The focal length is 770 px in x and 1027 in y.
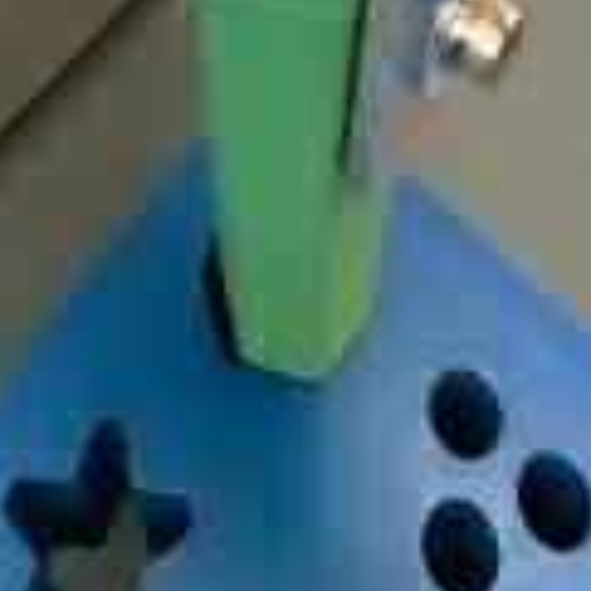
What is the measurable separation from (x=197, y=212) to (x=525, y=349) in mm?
94

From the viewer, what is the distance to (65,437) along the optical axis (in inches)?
7.57

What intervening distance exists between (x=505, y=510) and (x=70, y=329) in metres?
0.116

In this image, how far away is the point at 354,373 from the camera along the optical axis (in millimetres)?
204

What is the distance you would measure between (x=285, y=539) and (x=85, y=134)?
154 millimetres

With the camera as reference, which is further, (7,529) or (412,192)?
(412,192)

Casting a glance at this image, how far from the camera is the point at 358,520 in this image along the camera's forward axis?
0.625 ft

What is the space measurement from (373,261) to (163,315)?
5.8cm

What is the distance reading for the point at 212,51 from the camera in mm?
130

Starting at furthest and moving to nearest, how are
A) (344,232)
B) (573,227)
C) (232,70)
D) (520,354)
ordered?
1. (573,227)
2. (520,354)
3. (344,232)
4. (232,70)

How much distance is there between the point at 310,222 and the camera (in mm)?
154

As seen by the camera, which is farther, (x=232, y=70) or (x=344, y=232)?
(x=344, y=232)

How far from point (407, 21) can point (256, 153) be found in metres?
0.039

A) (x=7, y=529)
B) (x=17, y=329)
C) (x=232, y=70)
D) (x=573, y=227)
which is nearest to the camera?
(x=232, y=70)

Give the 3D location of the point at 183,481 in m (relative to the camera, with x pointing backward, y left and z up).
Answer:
(-0.190, 0.028, -0.034)

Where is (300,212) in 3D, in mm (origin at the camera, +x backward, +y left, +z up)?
(-152, -1, 12)

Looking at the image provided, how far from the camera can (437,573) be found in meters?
0.217

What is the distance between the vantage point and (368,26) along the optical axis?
0.390 ft

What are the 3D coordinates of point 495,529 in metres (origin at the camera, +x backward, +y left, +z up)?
(-0.191, -0.048, -0.042)

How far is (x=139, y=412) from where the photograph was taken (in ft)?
0.643

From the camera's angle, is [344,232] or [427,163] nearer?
[344,232]

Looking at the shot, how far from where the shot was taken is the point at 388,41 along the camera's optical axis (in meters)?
0.117
